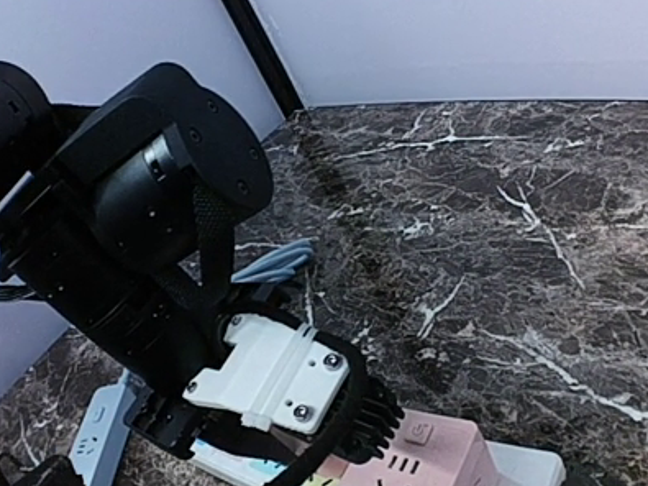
Is the spot at pixel <447, 219> in excess of 300 mm from the lens? yes
Depth reading at the spot at pixel <48, 345>? around 742 mm
please estimate depth for the spot at pixel <455, 105> around 715 mm
How far apart are the spot at pixel <524, 125> and the spot at pixel <455, 105> in real space, point to point? around 131 mm
How long would a straight line from the spot at pixel <118, 237> to the spot at pixel <48, 345> be? around 643 mm
Please identify which of the spot at pixel <524, 125> and the spot at pixel <156, 7> is nearest the camera. the spot at pixel <524, 125>
Estimate how far the spot at pixel <596, 125> lies from the spot at pixel <156, 7> in the physical scene. around 652 mm
